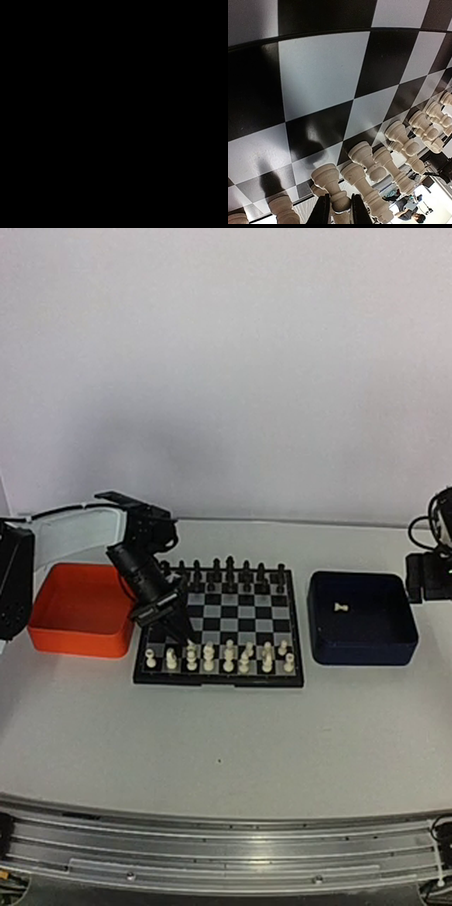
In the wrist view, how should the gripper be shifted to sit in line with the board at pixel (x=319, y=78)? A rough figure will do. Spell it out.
one centimetre left and seven centimetres up
